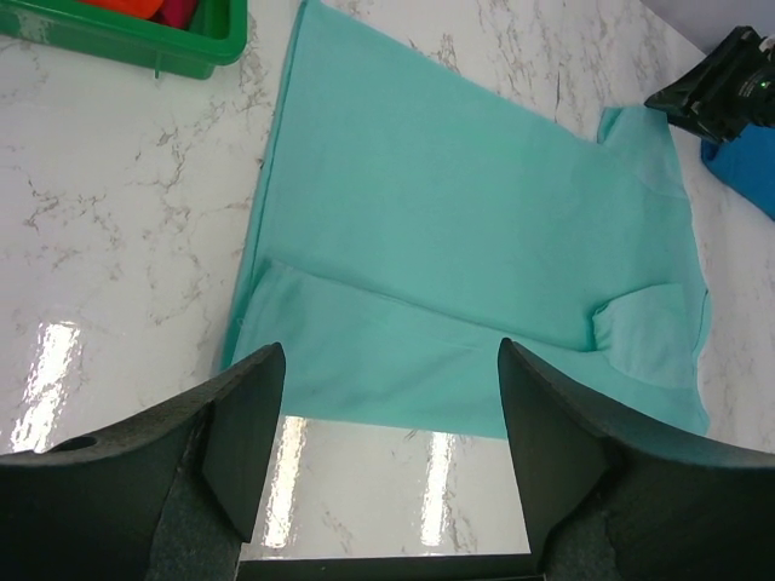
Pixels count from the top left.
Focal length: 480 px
In photo terms, if a rope tied to the green plastic crate at (122, 41) is pulled rightwards, does the green plastic crate at (122, 41) move toward the centre or away from the centre?
[A] toward the centre
[B] away from the centre
[A] toward the centre
To push the green plastic crate at (122, 41) off the farther of the photo's left and right edges, which side of it do I poke, right or left?
[A] right
[B] left
[B] left
